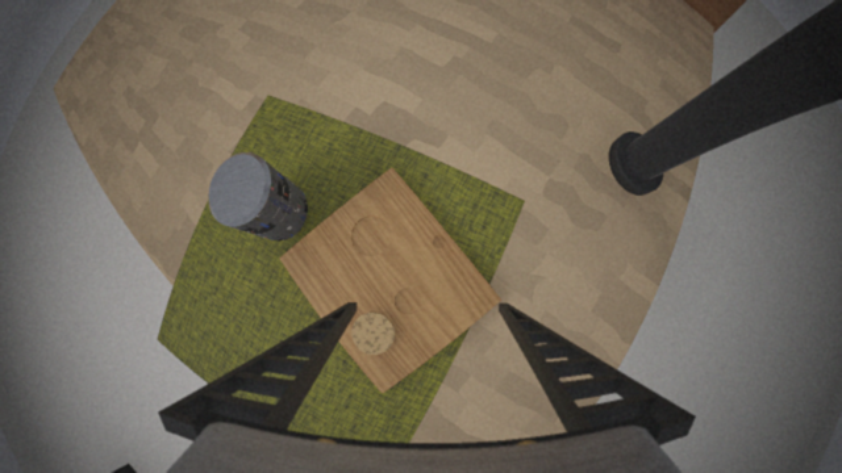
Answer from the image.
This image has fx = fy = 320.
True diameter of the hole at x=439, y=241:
0.6 inches
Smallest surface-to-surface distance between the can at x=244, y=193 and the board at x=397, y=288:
0.5 inches
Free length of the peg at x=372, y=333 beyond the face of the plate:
0.3 inches
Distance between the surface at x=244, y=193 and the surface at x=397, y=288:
7.4 inches
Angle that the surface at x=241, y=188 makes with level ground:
0°
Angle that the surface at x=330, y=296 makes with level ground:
0°
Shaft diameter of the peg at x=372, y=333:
1.8 inches
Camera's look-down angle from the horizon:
82°
